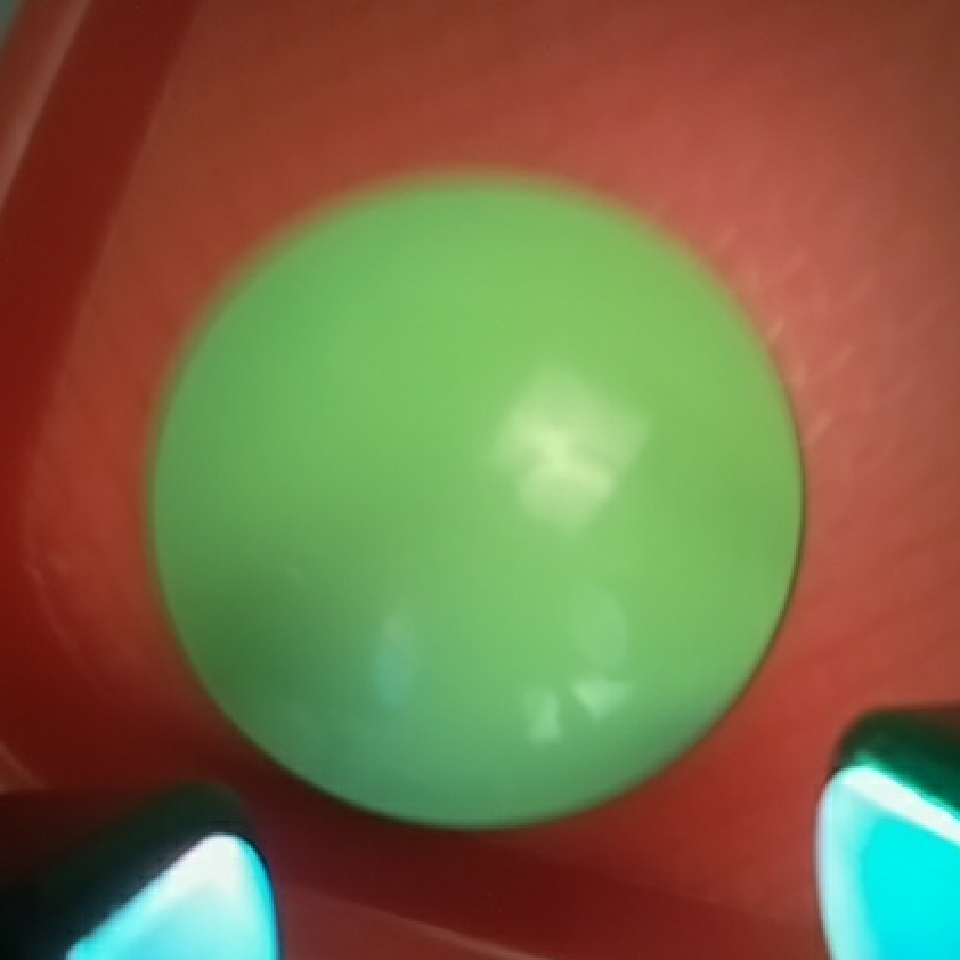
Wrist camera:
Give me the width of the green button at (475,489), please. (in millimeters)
Probably around 68 millimeters.

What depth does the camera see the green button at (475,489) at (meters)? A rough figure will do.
It's about 0.08 meters away.

